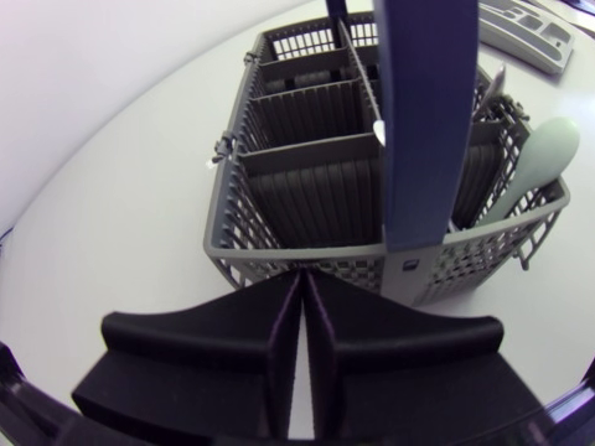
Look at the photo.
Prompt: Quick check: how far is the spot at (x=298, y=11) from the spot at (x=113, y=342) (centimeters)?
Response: 75.0 cm

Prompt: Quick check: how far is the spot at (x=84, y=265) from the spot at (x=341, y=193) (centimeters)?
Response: 32.6 cm

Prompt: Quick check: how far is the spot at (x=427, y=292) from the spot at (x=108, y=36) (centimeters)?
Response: 66.3 cm

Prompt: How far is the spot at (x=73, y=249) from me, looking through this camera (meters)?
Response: 0.302 m

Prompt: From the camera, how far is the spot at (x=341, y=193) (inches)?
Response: 6.7 in

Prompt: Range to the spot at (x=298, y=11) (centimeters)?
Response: 55.5 cm

